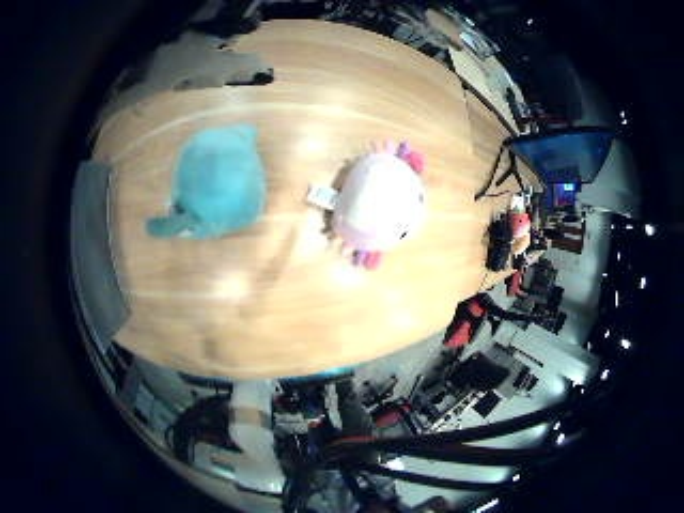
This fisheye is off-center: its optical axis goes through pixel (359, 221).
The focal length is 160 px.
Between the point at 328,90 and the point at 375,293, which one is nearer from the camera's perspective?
the point at 328,90

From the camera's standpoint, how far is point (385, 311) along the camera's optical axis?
299mm

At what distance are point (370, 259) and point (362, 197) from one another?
0.293ft

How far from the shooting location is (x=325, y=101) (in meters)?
0.20

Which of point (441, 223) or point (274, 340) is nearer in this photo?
point (274, 340)

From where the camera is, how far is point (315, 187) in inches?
7.72

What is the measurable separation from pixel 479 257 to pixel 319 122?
617 millimetres

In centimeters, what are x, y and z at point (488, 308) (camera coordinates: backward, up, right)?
(-83.8, -50.6, 90.0)

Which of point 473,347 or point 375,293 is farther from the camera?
point 473,347

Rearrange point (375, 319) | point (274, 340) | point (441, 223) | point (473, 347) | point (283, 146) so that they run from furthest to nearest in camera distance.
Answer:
1. point (473, 347)
2. point (441, 223)
3. point (375, 319)
4. point (274, 340)
5. point (283, 146)

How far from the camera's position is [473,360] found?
159.7cm

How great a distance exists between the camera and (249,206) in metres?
0.13

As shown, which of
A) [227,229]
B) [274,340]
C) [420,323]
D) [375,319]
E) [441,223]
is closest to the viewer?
[227,229]

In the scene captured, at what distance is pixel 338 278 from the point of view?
25.1cm

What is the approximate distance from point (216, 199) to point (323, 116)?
0.19 metres

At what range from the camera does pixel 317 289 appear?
0.24 m

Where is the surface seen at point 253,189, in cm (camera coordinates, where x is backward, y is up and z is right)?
(-13.2, 4.4, -9.9)

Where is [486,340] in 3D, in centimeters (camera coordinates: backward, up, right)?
(-242.0, -229.4, 279.7)

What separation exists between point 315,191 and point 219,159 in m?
0.12

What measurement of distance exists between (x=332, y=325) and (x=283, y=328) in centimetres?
8.5

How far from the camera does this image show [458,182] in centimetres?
31.9

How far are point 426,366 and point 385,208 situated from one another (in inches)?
105.00

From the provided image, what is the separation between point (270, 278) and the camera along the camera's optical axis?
21.2 centimetres
